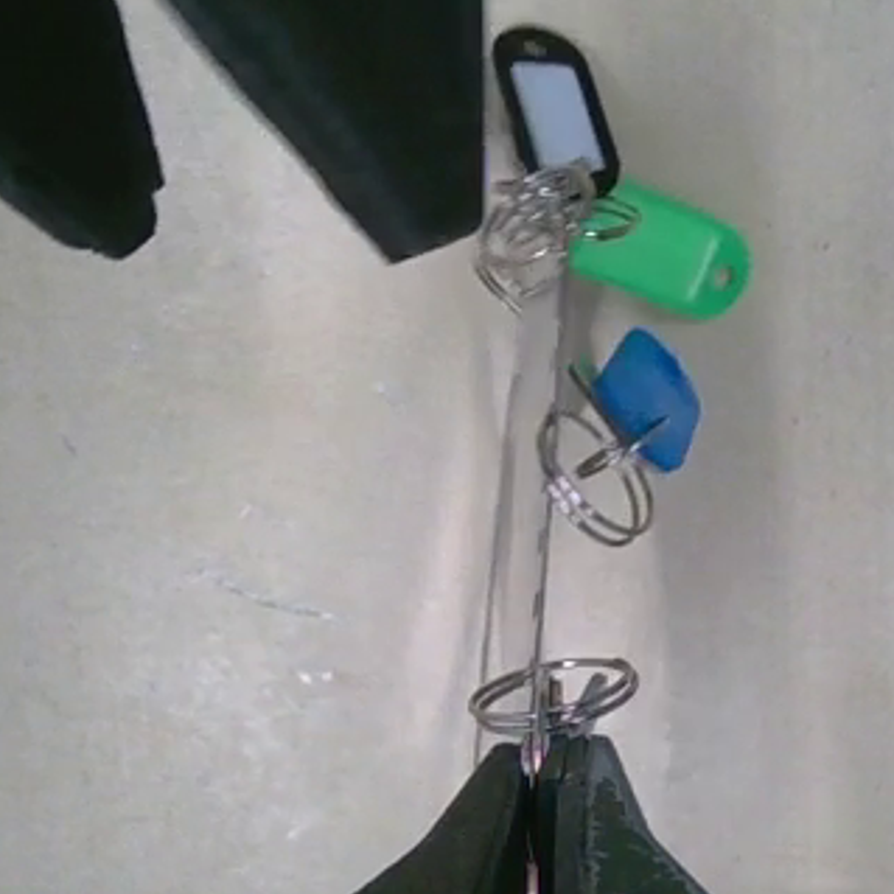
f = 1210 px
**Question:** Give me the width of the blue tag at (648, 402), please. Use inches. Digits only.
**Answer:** 1.0

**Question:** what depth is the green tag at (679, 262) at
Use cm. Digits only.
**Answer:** 26.4

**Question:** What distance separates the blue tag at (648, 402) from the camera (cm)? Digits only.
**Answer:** 26.8

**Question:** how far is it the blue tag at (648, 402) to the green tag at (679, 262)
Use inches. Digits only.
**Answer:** 1.2

